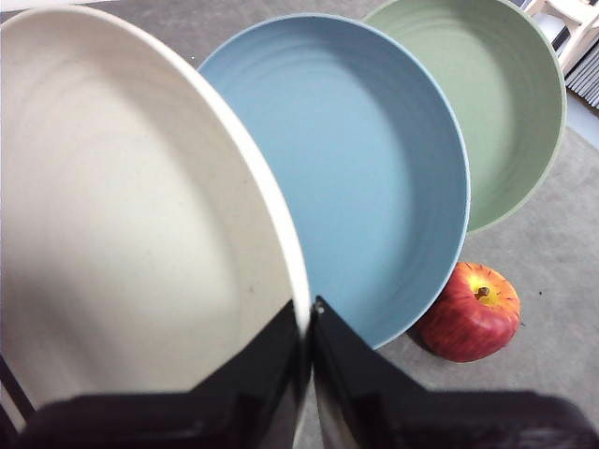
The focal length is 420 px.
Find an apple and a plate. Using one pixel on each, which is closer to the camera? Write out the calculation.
Apple: at (471, 313), depth ≈ 30.0 cm
Plate: at (131, 216), depth ≈ 16.6 cm
Compare the depths: 16.6 < 30.0
Closer: plate
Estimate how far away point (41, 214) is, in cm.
18.4
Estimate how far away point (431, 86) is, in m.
0.204
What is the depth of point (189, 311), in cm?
16.3
